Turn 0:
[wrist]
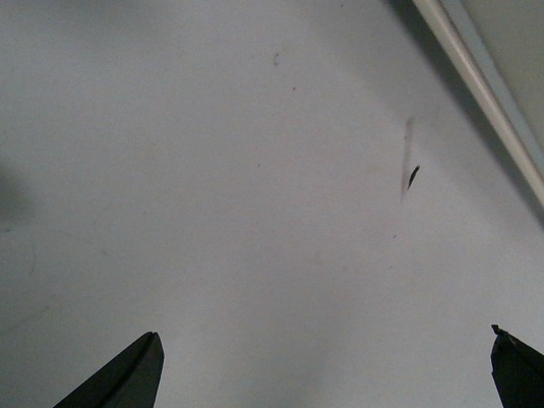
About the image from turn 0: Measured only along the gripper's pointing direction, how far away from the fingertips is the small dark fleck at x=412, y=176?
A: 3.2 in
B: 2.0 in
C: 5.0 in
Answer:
C
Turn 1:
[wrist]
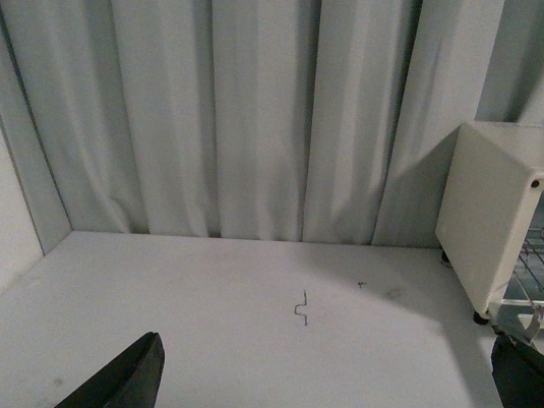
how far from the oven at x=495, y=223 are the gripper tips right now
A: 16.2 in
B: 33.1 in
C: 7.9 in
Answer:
A
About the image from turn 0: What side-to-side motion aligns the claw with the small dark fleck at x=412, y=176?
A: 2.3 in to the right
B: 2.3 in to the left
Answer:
A
